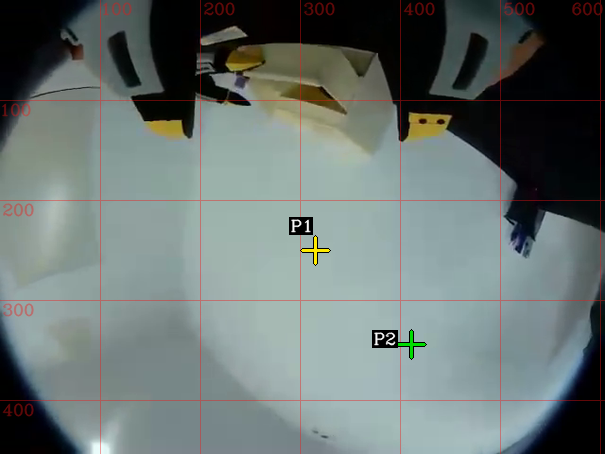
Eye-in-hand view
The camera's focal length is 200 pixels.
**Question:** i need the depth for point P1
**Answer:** about 0.553 m

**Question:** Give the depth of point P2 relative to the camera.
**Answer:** about 0.439 m

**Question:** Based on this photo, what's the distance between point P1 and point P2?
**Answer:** about 0.412 m

